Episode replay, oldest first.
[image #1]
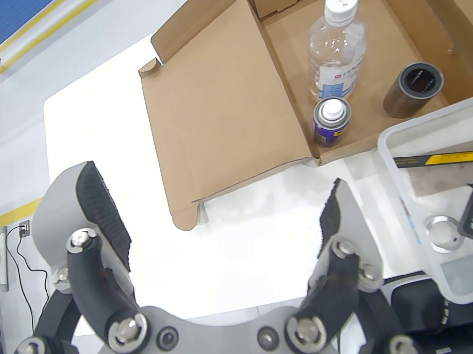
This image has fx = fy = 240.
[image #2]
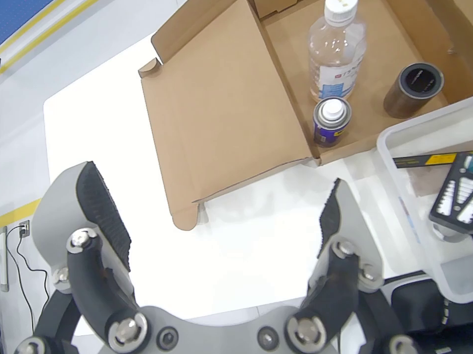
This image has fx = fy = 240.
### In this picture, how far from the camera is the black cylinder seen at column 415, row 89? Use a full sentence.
From where the picture was taken, the black cylinder seen at column 415, row 89 is about 304 mm away.

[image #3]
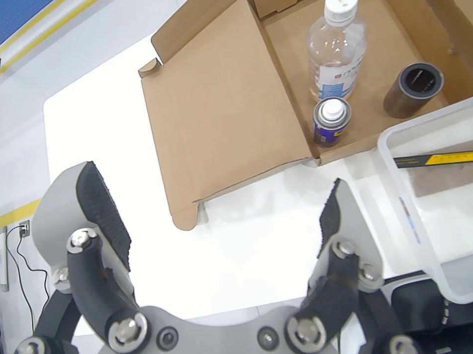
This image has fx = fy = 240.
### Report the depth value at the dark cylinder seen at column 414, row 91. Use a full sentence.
The dark cylinder seen at column 414, row 91 has a depth from the camera of 306 mm.

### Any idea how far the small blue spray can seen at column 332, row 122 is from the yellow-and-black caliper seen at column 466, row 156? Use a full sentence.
Measured point to point, the small blue spray can seen at column 332, row 122 and the yellow-and-black caliper seen at column 466, row 156 are 205 mm apart.

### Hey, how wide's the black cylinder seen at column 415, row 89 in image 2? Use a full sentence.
A gripper closing on the black cylinder seen at column 415, row 89 in image 2 needs an opening of about 50 mm.

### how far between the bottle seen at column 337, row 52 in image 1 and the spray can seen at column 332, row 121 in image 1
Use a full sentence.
The distance of the bottle seen at column 337, row 52 in image 1 from the spray can seen at column 332, row 121 in image 1 is about 76 mm.

